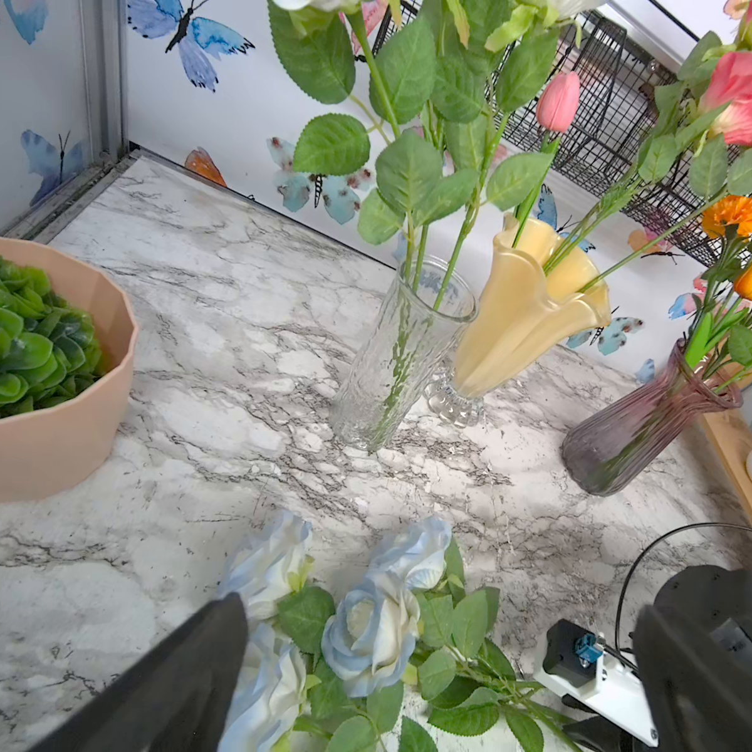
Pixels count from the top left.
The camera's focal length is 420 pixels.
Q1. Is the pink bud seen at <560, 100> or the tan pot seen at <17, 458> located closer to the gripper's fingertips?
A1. tan pot

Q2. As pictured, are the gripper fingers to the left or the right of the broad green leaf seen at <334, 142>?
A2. right

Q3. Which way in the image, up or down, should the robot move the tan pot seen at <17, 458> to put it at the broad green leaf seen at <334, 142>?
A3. up

